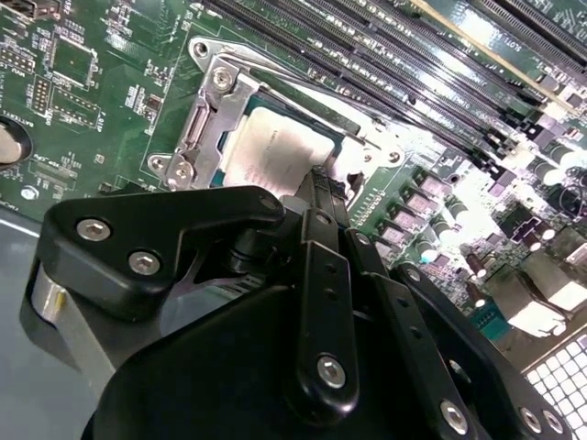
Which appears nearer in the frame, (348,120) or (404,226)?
(348,120)

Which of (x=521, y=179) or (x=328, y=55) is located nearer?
(x=328, y=55)

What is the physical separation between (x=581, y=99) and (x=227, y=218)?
0.512ft

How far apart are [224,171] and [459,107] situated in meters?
0.104

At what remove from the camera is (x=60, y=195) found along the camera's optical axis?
0.181 metres

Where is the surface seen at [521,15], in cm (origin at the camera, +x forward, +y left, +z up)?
(13.3, -8.5, 7.5)

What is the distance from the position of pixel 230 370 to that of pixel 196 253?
0.133ft

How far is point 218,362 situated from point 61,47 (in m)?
0.148

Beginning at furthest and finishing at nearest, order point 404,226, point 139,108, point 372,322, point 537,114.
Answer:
point 404,226
point 139,108
point 537,114
point 372,322

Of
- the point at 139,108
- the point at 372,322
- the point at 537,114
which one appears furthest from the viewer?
the point at 139,108

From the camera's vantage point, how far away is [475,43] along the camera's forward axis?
13.9 cm

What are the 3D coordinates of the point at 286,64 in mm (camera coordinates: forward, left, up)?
(145, 2, 61)

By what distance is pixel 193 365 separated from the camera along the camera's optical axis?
60mm

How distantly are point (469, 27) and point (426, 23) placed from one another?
0.016 m

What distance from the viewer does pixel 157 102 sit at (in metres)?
0.155

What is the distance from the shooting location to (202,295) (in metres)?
0.205

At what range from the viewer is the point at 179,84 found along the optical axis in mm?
152

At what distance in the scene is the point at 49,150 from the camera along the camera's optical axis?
6.64 inches

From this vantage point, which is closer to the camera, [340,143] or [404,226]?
[340,143]

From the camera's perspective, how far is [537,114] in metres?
0.137

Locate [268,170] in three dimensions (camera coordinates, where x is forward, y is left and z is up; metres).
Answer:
(0.162, 0.010, 0.021)

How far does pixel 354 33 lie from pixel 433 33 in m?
0.030

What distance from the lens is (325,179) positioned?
15.4cm
